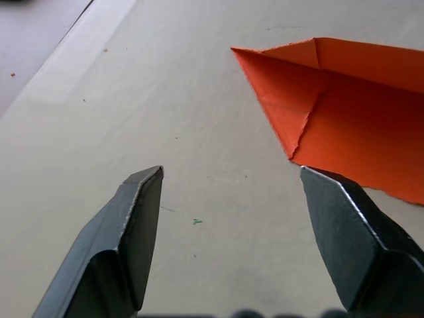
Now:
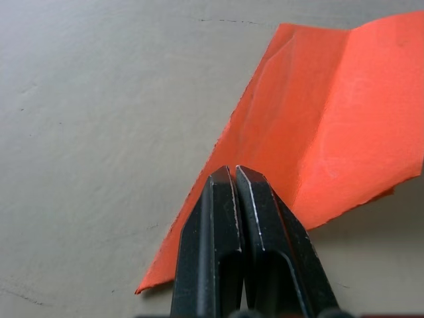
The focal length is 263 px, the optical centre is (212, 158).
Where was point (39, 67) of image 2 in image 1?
[156, 83]
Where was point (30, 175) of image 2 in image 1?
[158, 152]
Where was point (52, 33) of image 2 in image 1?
[163, 59]
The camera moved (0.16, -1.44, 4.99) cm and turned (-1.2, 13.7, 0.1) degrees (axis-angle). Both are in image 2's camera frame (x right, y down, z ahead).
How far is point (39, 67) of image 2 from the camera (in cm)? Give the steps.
In image 1: (156, 83)
Lens distortion: small
Corrected for the turn = (156, 83) rotated by (1.2, -13.7, -0.1) degrees = (85, 70)
Parallax in x = 85 - 39 = 46 px
Pixels from centre = 85 - 212 = -127 px
Depth = (focal length * move right - pixels from centre * move ahead) / parallax = (263 * 0.16 - (-127) * 4.99) / 46 = (42.08 - (-633.73)) / 46 = 675.81 / 46 = 14.7 cm
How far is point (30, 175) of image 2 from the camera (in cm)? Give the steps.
In image 1: (158, 152)
Lens distortion: small
Corrected for the turn = (158, 152) rotated by (1.2, -13.7, -0.1) degrees = (88, 146)
Parallax in x = 88 - 30 = 58 px
Pixels from centre = 88 - 212 = -124 px
Depth = (focal length * move right - pixels from centre * move ahead) / parallax = (263 * 0.16 - (-124) * 4.99) / 58 = (42.08 - (-618.76)) / 58 = 660.84 / 58 = 11.4 cm
